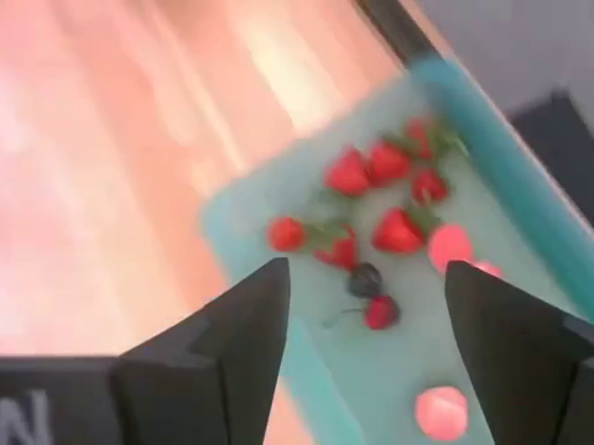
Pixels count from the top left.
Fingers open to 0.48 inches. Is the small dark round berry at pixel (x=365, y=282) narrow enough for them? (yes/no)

No

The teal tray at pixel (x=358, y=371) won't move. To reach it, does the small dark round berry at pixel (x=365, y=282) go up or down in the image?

down

